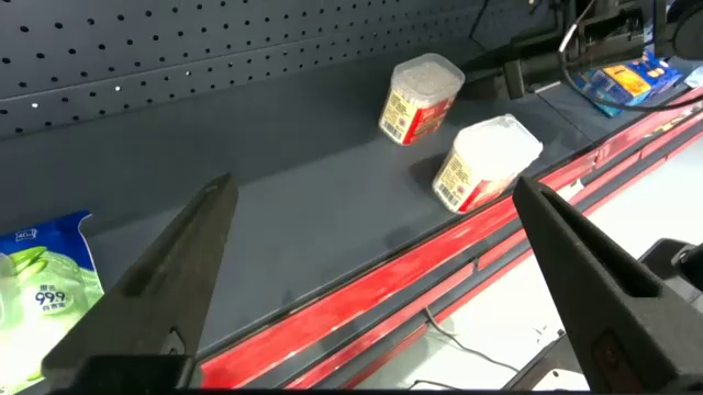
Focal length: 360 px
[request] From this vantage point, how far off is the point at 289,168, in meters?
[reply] About 0.394 m
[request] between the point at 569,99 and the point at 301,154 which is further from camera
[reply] The point at 569,99
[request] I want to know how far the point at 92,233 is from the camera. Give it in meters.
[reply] About 0.314 m
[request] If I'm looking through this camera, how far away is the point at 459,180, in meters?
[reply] About 0.376 m
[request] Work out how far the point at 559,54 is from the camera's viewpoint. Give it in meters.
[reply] About 0.416 m
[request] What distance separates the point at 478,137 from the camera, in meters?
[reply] About 0.367 m
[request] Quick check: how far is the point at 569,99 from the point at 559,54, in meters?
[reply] About 0.218 m
